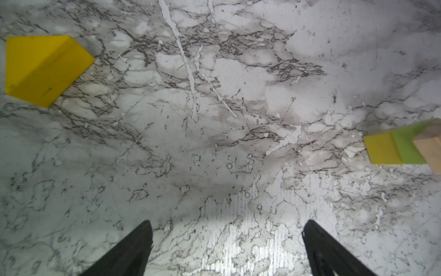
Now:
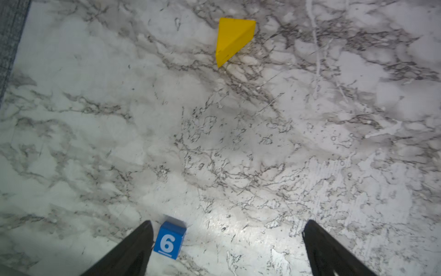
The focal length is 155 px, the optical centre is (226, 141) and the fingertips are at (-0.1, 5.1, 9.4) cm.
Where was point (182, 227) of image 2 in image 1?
out of view
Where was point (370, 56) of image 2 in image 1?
[249, 60]
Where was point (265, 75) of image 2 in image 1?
[122, 104]
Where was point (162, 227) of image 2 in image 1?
out of view
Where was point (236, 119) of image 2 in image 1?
[88, 176]
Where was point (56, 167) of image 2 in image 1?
out of view
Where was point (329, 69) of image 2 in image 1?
[206, 81]
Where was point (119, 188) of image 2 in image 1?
out of view
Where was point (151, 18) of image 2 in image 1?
out of view
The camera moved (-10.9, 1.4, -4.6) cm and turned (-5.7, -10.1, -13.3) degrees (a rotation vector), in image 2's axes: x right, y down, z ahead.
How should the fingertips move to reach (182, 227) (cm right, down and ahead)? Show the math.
Same point in image 1: out of view, so can't triangulate
Depth by eye: about 19.9 cm
Right of the camera: about -5.8 cm
Down from the camera: about 10.4 cm
From the fingertips = (right, down, depth) - fingertips = (-5.8, 10.4, 19.9) - (-0.1, 5.1, 9.4) = (-5.7, 5.3, 10.5) cm
Between the fingers? no
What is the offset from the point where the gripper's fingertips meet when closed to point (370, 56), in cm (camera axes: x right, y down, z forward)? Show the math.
Same point in image 1: (249, 60)
Lens distortion: small
Without the rotation = (249, 60) rotated by (5.7, 10.1, 13.3) degrees = (303, 46)
Shift in x = 303 - 370 = -67 px
Pixels from centre = 303 - 226 = 77 px
Depth = (focal length * move right - pixels from centre * move ahead) / shift = (155 * (-10.9) - 77 * (-4.6)) / (-67) = (-1689.5 - (-354.2)) / (-67) = -1335.3 / (-67) = 19.9 cm
Right of the camera: about 18.5 cm
Down from the camera: about -10.2 cm
From the fingertips = (right, down, depth) - fingertips = (18.5, -10.2, 19.9) - (-0.1, 5.1, 9.4) = (18.6, -15.3, 10.5) cm
Between the fingers? no
